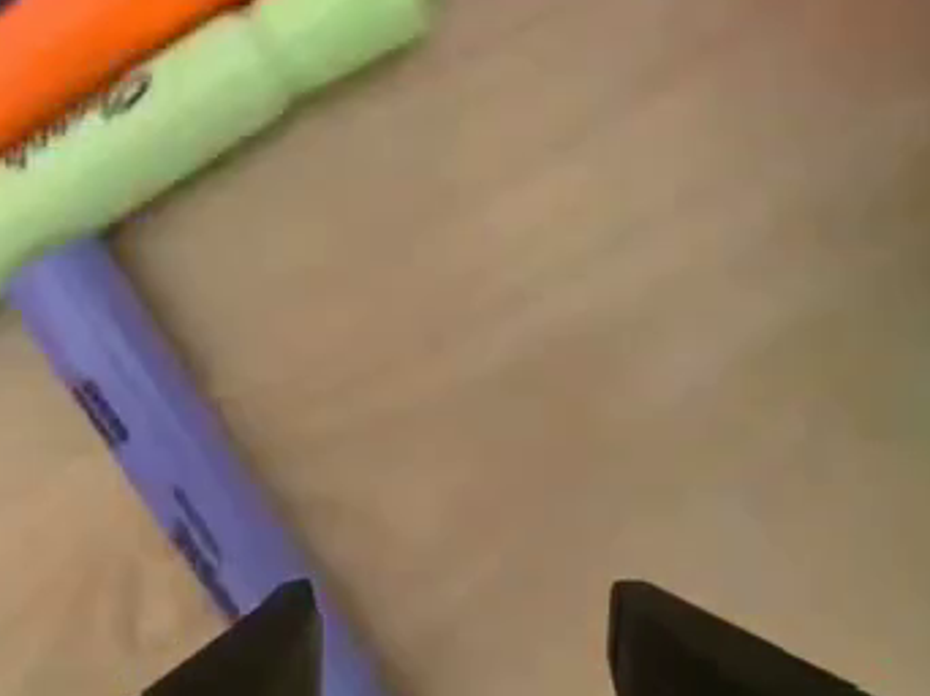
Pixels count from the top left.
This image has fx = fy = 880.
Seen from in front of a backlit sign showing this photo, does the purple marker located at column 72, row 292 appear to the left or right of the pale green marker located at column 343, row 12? Left
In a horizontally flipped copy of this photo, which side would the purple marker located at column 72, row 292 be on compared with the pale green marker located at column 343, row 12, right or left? Right
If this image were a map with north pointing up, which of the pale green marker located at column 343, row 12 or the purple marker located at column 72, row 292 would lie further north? The pale green marker
